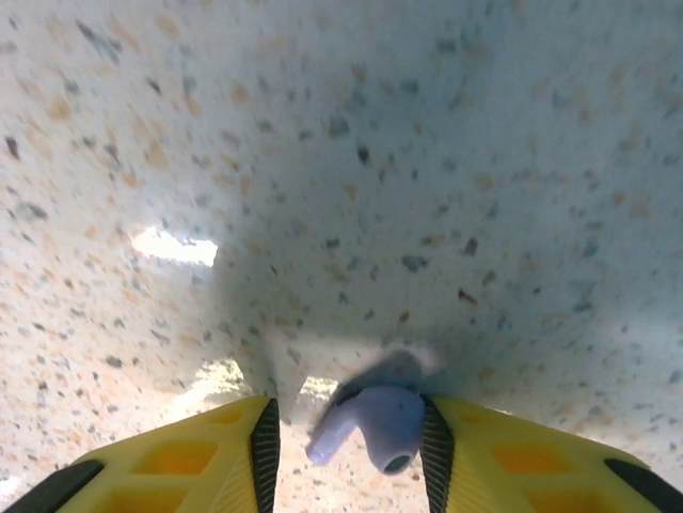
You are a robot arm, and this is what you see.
Query: how far left-right is the purple earbud seen at (379,422) relative to the hand
Answer in millimetres. Use a full sentence.
Result: Laterally, the purple earbud seen at (379,422) lies away from the gripper tips by 6 millimetres to the right.
Query: how far away is the purple earbud seen at (379,422) from the camera in this shot
Answer in millimetres. Use a full sentence.
Result: The depth of the purple earbud seen at (379,422) is 86 millimetres.
